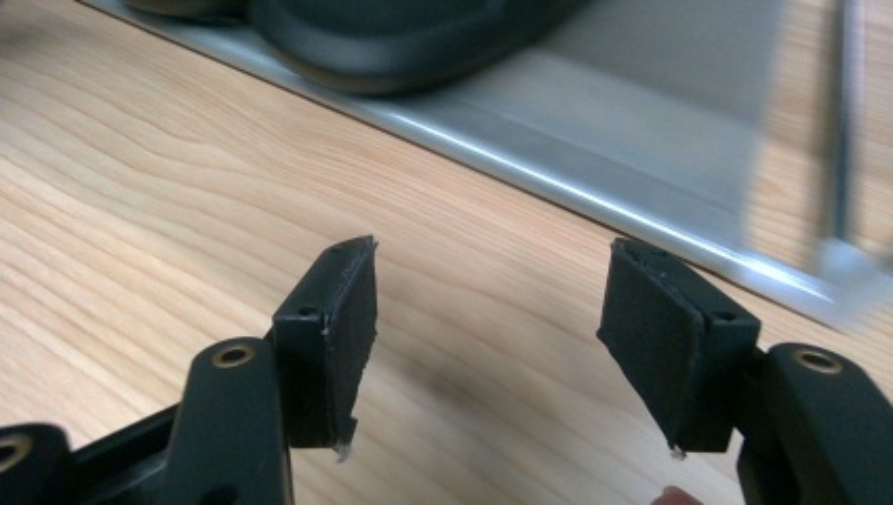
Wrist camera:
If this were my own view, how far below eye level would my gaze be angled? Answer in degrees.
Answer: 57
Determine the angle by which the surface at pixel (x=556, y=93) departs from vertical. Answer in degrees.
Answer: 89
